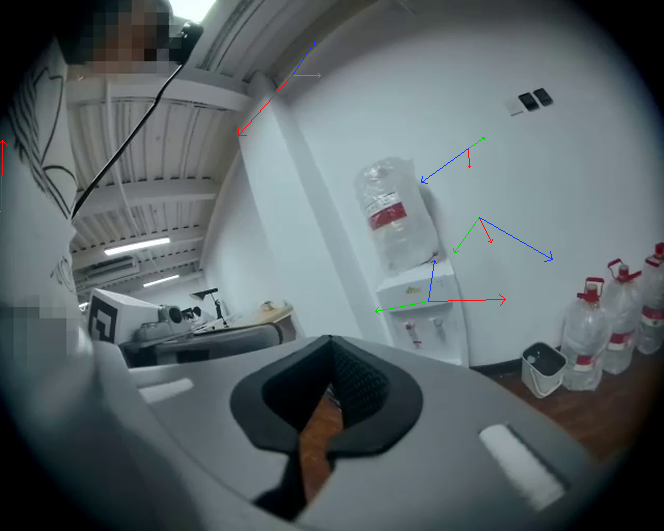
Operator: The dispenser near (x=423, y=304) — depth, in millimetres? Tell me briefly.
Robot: About 506 millimetres from the camera.
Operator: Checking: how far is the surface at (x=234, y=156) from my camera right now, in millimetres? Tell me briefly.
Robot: Roughly 1746 millimetres.
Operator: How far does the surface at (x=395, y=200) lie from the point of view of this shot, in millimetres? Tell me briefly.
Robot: About 519 millimetres.
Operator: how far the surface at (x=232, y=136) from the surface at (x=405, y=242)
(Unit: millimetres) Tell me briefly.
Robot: Roughly 2371 millimetres.
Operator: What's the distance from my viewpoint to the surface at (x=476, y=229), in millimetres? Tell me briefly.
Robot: 572 millimetres.
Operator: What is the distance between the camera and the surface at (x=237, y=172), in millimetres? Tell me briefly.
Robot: Depth: 1787 millimetres.
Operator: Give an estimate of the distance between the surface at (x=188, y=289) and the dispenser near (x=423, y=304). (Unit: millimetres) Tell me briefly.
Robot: ~7133 millimetres
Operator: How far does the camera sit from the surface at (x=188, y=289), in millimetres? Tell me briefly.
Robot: That's 4609 millimetres.
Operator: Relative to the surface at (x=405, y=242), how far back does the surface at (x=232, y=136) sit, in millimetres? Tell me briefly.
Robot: Just about 908 millimetres.
